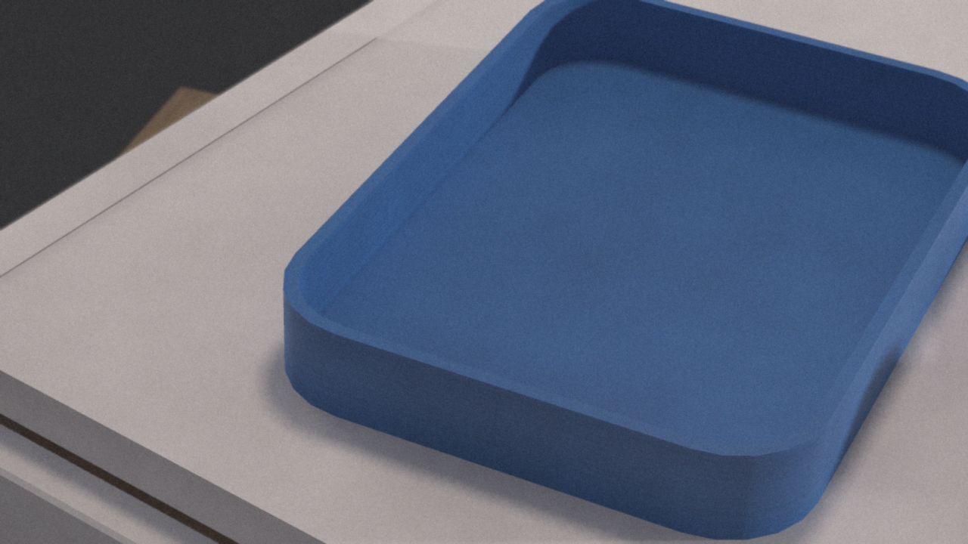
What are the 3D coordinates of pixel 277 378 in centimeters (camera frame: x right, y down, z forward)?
(-4.4, 2.3, 51.1)

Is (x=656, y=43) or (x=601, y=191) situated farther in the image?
(x=656, y=43)

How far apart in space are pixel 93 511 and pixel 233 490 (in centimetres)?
3.4

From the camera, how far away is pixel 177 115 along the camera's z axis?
2276mm

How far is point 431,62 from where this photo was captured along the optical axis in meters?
0.619

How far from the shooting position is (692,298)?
0.534 metres

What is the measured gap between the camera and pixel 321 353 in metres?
0.495

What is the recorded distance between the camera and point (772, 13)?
645mm

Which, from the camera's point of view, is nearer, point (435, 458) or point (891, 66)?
point (435, 458)

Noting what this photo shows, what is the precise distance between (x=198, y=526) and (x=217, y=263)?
0.087 m

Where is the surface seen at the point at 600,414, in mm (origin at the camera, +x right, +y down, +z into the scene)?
(23, 28, 471)

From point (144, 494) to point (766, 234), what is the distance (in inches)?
6.40

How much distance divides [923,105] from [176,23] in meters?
2.437

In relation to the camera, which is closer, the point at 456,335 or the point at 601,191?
the point at 456,335

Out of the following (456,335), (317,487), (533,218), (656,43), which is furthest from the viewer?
(656,43)

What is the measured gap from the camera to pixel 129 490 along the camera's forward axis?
58.1 centimetres

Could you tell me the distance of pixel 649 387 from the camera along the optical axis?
1.666 feet

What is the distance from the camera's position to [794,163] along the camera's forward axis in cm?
58.0

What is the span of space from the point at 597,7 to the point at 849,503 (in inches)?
6.81

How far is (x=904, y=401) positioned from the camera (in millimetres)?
511

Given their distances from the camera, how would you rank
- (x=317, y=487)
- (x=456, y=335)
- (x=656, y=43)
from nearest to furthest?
(x=317, y=487), (x=456, y=335), (x=656, y=43)

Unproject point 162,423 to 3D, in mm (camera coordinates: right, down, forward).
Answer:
(-66, 31, 498)
